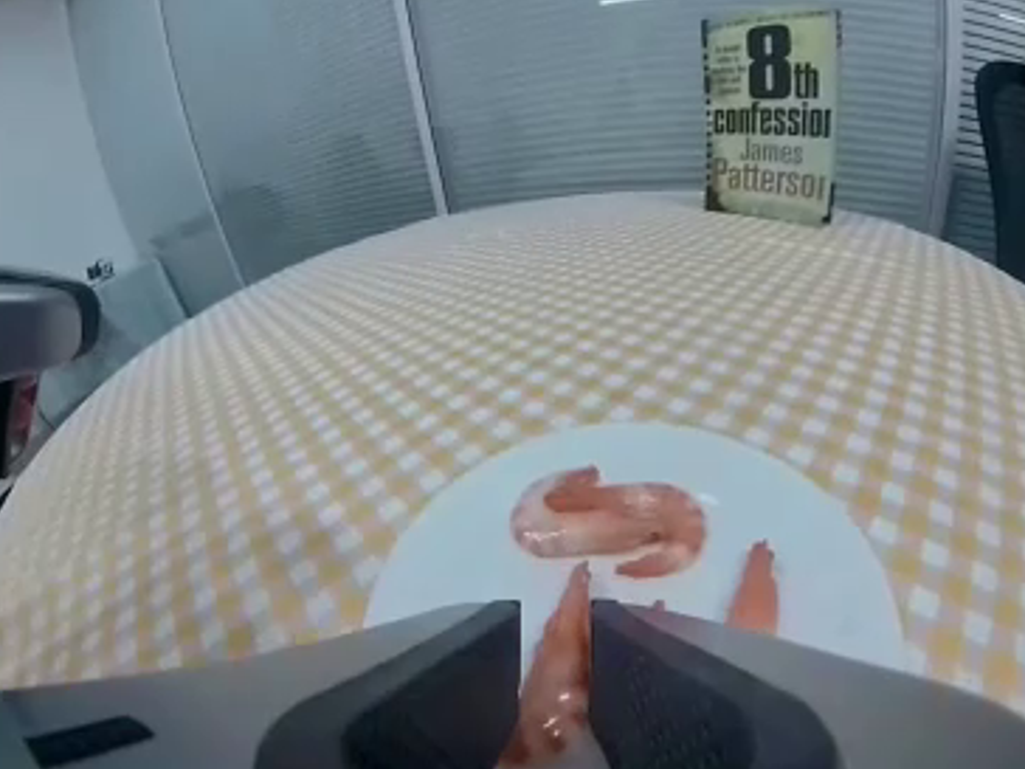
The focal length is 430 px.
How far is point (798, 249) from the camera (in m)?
0.372
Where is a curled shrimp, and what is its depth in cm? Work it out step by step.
Location: (615, 514)
Edge pixels: (515, 505), (706, 542)
Span in pixels = √((706 - 515)² + (542 - 505)²) = 195 px
Real span ≈ 6.6 cm
Distance from the camera = focal length × real span / span in pixels = 430 × 6.6 / 195 = 14.6 cm
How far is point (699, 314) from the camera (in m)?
0.277
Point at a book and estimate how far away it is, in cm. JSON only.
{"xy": [770, 114], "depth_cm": 41.1}
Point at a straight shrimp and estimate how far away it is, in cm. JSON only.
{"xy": [756, 587], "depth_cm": 11.0}
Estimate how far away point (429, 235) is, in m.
0.637
